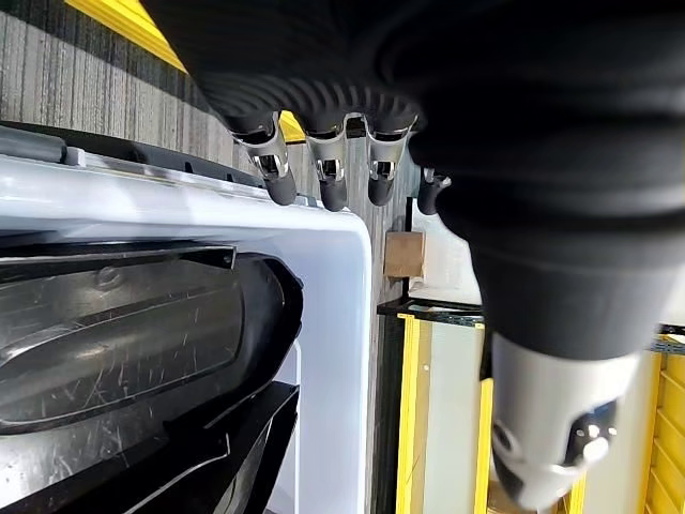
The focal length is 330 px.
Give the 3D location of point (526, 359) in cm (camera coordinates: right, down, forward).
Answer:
(3.2, 1.5, 6.2)

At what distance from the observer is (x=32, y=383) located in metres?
0.114

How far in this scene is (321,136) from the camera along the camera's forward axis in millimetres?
120

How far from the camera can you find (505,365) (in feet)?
0.214

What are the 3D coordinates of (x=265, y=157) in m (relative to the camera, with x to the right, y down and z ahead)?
(-0.034, -0.047, 0.135)

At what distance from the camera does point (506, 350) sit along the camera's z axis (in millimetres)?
64

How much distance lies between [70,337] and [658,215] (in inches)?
6.31

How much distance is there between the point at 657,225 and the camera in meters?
0.045

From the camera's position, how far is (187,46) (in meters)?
0.065

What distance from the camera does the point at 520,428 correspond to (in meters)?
0.068

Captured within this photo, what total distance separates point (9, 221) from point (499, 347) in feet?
0.374

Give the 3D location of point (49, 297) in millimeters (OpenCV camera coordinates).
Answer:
(-99, 7, 111)

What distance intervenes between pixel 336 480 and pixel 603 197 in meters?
0.299

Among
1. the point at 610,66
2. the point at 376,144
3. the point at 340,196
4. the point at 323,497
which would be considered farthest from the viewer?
the point at 323,497

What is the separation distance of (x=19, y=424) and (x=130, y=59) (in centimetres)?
46.7

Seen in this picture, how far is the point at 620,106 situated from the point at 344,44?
0.148 feet

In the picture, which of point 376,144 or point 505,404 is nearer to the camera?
point 505,404

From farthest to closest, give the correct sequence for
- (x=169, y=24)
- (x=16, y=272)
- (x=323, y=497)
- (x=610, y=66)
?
(x=323, y=497) → (x=16, y=272) → (x=169, y=24) → (x=610, y=66)

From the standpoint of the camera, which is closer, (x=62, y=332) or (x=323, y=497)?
(x=62, y=332)

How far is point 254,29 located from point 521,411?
0.088 meters

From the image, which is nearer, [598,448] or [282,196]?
[598,448]

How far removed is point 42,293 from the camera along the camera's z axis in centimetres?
10.7

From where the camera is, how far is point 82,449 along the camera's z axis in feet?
0.438
